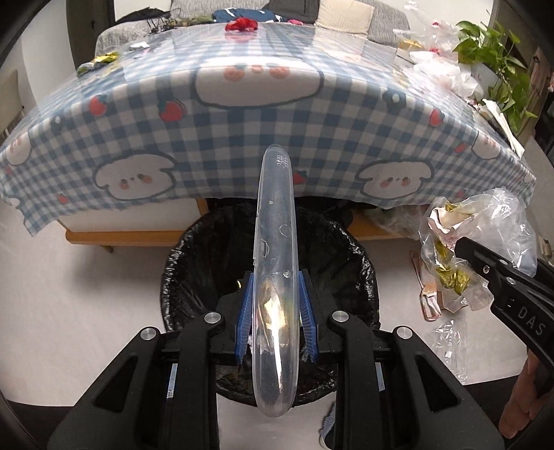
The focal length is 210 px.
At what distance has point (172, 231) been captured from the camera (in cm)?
38.2

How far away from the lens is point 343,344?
63 mm

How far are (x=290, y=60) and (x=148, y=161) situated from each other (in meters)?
0.18

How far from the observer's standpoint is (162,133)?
16.7 cm

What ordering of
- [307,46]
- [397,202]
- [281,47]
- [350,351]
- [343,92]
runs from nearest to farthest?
1. [350,351]
2. [343,92]
3. [281,47]
4. [307,46]
5. [397,202]

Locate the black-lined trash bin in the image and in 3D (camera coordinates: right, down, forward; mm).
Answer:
[194, 262], at (-115, 51, 287)

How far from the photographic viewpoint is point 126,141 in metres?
0.16

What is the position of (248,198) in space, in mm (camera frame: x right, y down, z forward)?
(-36, -39, 284)

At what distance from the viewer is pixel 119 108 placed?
131 millimetres

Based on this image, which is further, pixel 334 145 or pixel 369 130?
pixel 334 145

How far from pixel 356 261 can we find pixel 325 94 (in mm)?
219

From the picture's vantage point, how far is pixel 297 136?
19.6cm

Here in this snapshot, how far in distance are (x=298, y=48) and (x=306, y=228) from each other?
261 millimetres

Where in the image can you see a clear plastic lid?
(276, 262)

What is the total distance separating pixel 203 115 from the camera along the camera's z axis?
6.33 inches

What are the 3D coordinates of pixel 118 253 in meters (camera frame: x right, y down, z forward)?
(-0.460, 0.077, 0.502)

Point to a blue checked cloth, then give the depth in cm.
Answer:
(260,114), 16.9 cm

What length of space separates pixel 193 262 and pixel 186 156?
153 mm

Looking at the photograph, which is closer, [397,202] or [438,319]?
[397,202]

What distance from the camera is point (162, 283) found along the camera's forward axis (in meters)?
0.24
